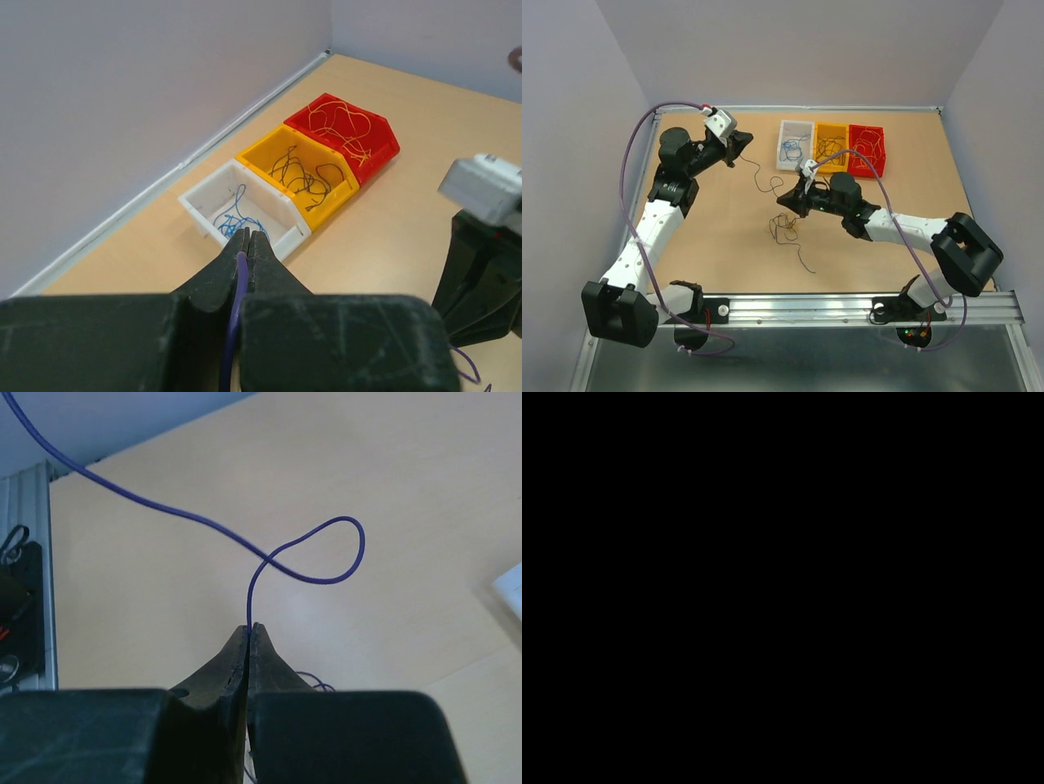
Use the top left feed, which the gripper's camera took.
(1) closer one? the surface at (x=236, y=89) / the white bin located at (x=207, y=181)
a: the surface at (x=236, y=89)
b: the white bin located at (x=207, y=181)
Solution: b
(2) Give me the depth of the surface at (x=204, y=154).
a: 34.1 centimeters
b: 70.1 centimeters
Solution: b
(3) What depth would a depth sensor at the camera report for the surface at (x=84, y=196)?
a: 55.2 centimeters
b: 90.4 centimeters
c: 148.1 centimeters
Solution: a
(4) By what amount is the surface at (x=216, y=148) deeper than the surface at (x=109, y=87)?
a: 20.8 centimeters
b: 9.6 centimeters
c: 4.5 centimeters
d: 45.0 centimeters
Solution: a
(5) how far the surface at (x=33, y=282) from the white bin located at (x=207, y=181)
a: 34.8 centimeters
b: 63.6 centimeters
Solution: a
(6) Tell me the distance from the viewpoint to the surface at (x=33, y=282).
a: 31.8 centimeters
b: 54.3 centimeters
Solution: b
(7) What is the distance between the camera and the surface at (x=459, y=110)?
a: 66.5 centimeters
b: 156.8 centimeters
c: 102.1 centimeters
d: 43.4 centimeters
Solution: a
